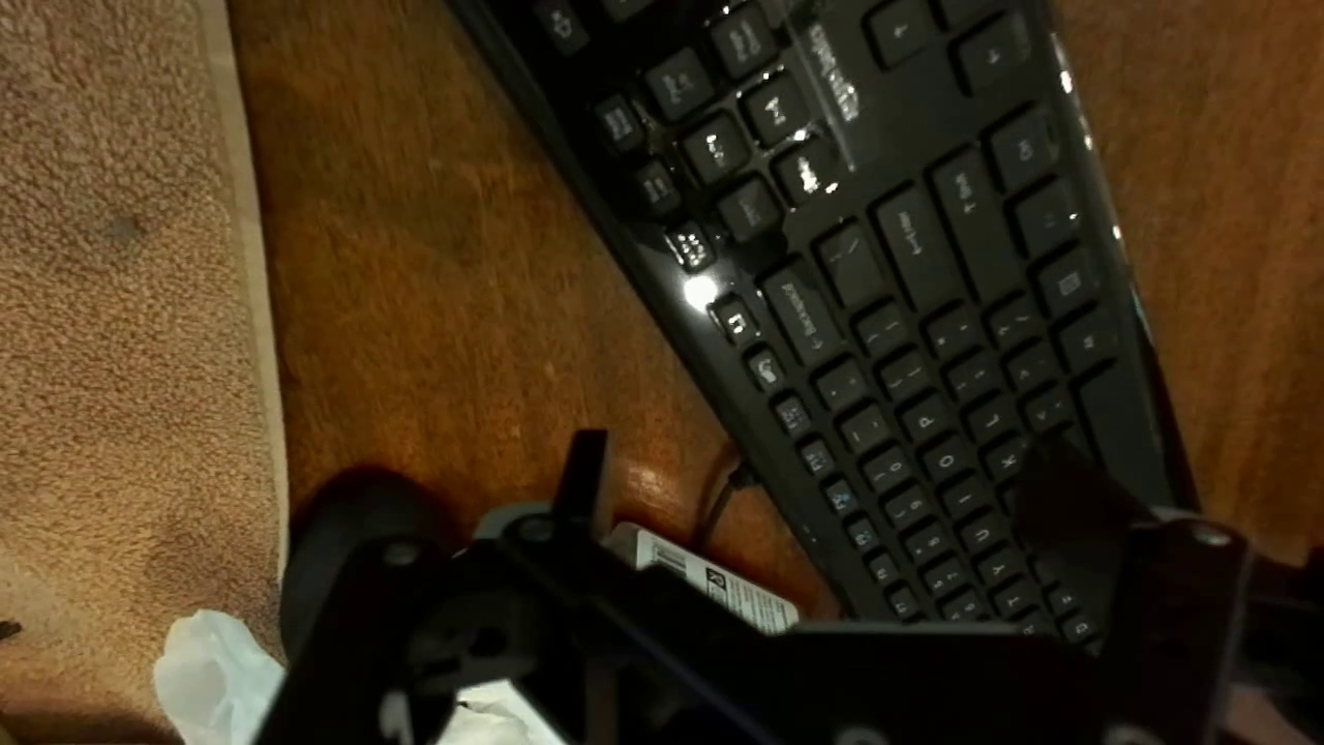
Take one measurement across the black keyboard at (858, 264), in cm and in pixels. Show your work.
Physical size ≈ 13.5 cm
Edges: (692, 373), (1083, 119)
Size in pixels = √((1083 − 692)² + (373 − 119)²) = 466 px
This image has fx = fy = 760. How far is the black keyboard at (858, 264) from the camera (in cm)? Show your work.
Distance from the camera = focal length × physical size / size in pixels = 760 × 13.5 / 466 = 22.0 cm
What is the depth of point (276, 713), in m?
0.080
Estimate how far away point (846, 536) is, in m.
0.262
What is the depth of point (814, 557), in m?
0.270
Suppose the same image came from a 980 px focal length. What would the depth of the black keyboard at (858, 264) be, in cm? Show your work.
Distance from the camera = focal length × physical size / size in pixels = 980 × 13.5 / 466 = 28.4 cm
